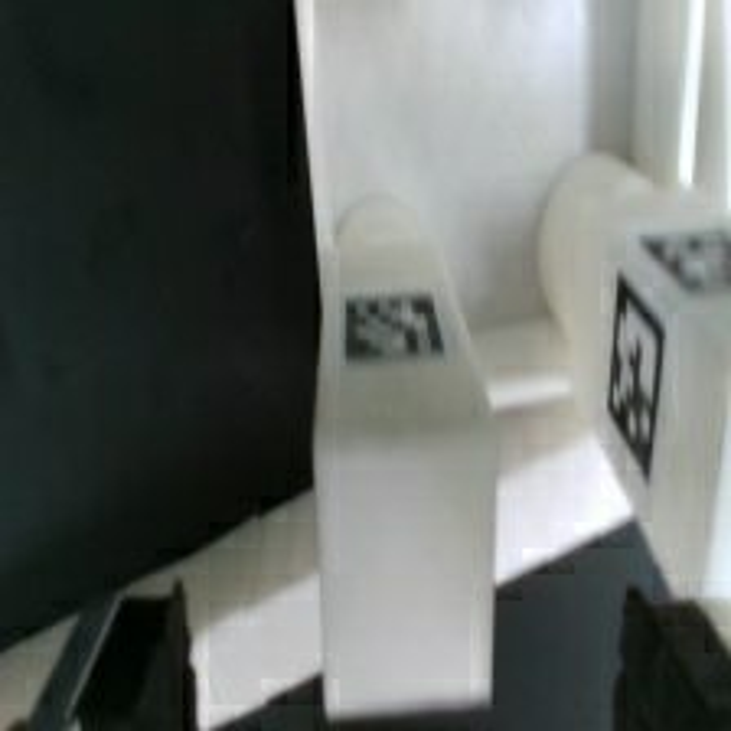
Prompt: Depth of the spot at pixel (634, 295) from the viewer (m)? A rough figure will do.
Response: It's roughly 0.12 m from the lens.

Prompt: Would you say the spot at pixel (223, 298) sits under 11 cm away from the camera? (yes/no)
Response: No

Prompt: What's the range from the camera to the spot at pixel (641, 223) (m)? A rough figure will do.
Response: The depth is 0.13 m.

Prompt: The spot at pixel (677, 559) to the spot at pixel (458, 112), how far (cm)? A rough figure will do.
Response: Roughly 9 cm.

